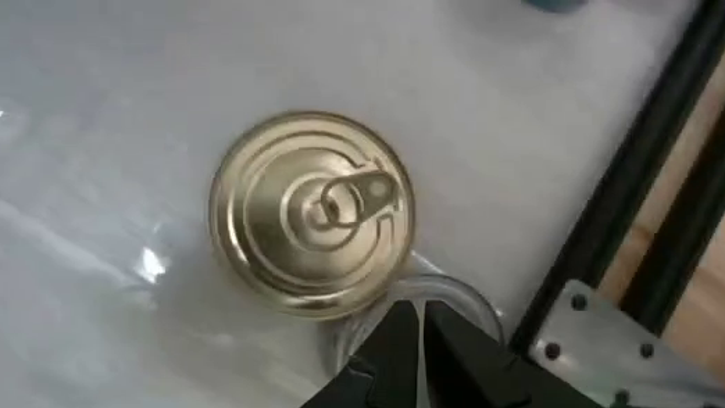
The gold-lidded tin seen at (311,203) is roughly 10.6 cm across.
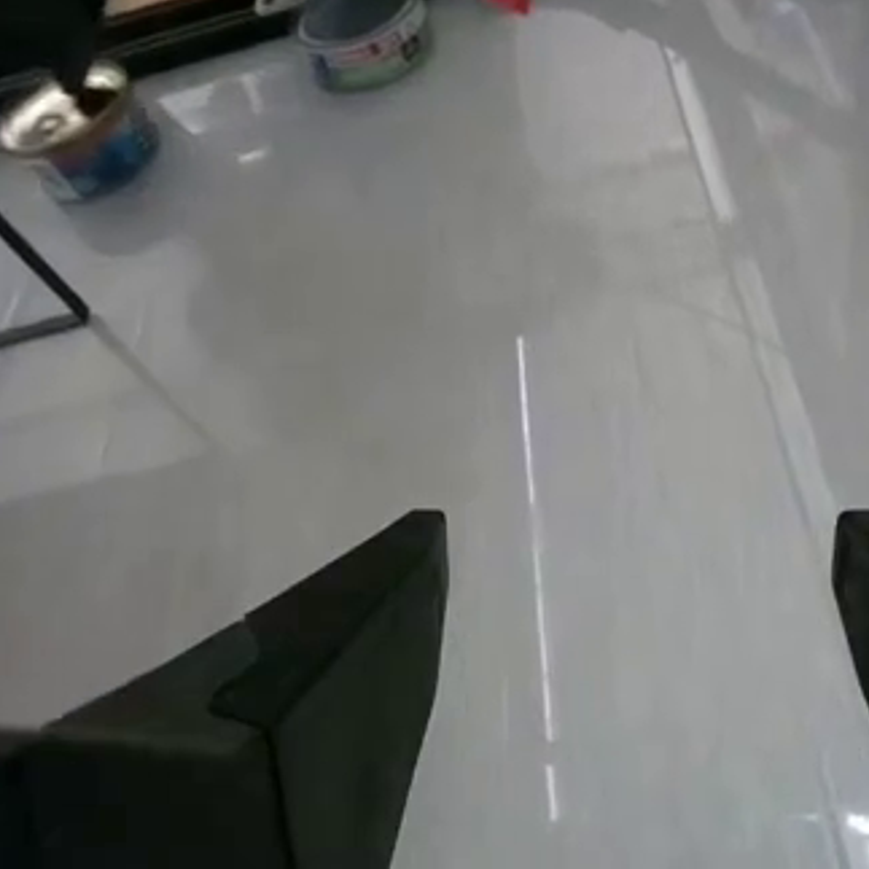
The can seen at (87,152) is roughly 7.3 cm across.
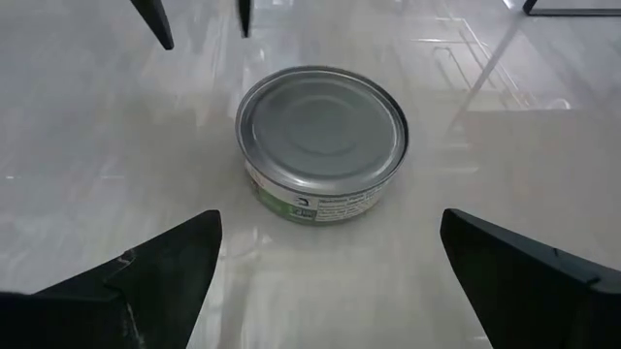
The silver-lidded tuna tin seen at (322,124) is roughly 8.3 cm across.
